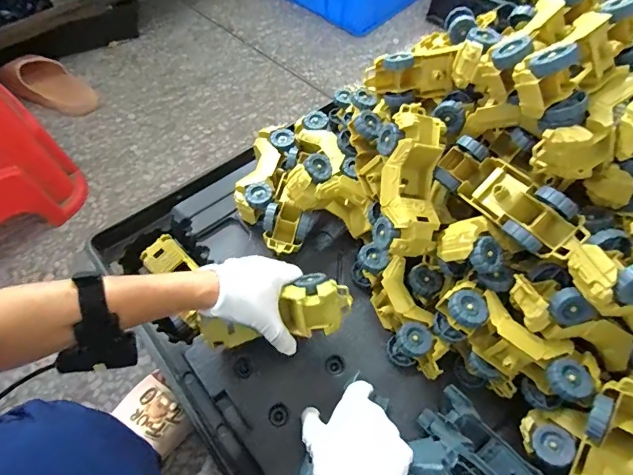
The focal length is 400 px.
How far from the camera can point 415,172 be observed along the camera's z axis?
48.5cm

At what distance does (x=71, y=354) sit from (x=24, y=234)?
487 mm

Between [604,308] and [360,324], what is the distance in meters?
0.27

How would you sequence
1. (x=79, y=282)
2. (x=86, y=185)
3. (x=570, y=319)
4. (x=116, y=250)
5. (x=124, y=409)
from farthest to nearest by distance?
(x=86, y=185) → (x=116, y=250) → (x=124, y=409) → (x=570, y=319) → (x=79, y=282)

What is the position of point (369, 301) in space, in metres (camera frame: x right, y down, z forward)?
(0.071, 0.086, 0.552)

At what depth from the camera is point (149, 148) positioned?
0.85 m

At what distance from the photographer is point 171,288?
37.6cm

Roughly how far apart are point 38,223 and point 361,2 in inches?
36.27

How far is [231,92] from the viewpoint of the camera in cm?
93.6

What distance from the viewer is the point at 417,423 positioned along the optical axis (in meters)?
0.48

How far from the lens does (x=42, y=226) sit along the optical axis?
74.6 cm

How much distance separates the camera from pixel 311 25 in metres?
1.10

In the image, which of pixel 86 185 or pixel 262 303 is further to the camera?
pixel 86 185

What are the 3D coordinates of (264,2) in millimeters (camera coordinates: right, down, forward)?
(-152, -682, 1127)

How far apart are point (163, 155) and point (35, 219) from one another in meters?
0.27

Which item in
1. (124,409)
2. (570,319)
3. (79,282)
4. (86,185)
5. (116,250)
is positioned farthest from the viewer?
(86,185)

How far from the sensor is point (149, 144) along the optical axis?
2.803 ft

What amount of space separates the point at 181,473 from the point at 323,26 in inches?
42.77

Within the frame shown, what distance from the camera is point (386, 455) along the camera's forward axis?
1.269ft

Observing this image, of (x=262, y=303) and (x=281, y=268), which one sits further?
(x=281, y=268)

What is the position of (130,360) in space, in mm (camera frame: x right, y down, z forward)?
(-191, 126, 408)

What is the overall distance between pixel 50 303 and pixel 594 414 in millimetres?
490

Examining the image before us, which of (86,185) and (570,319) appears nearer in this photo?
(570,319)
